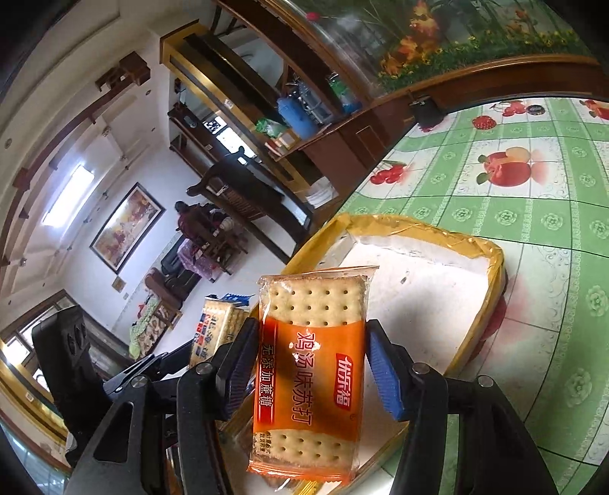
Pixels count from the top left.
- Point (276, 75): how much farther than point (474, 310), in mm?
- around 3140 millimetres
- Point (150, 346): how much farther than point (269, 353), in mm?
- around 3483 millimetres
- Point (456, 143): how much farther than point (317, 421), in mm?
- around 185 millimetres
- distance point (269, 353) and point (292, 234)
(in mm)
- around 943 millimetres
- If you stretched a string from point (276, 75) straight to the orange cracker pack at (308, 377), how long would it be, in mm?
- around 4769 millimetres
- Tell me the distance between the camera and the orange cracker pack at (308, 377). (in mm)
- around 98 millimetres
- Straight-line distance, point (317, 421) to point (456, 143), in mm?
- around 383 millimetres
